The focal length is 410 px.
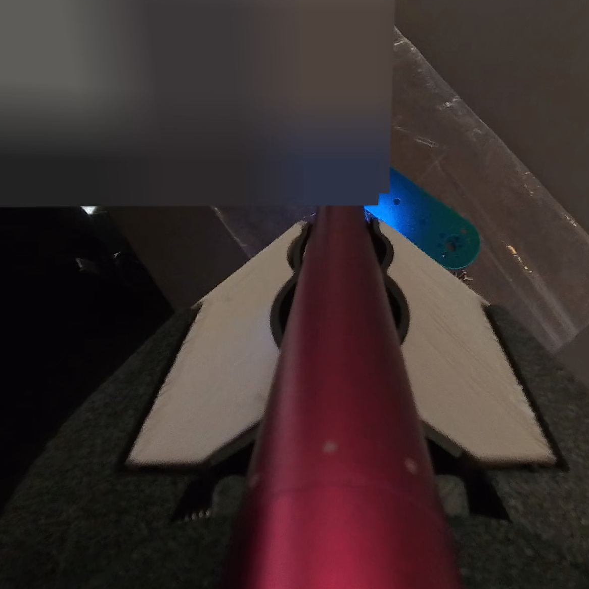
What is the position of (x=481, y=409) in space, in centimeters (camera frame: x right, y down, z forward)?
(3.3, 2.0, 6.9)

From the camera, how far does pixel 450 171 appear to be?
248mm

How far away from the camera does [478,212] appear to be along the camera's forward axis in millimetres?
243

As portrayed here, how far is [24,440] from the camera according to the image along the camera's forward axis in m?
0.22

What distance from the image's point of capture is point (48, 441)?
0.749 ft

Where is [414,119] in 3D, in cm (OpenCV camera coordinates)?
(8.2, -11.7, 25.5)

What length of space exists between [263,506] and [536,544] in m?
0.03

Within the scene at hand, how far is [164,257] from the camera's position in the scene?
0.29 meters

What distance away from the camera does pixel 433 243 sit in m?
0.19

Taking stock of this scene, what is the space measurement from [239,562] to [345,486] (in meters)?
0.01

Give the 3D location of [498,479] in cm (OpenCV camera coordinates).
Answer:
(3.1, 2.7, 5.9)

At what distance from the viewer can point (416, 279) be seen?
10.1 centimetres

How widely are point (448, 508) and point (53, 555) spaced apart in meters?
0.05

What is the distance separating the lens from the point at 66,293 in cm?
26.5

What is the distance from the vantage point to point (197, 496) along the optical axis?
0.07m
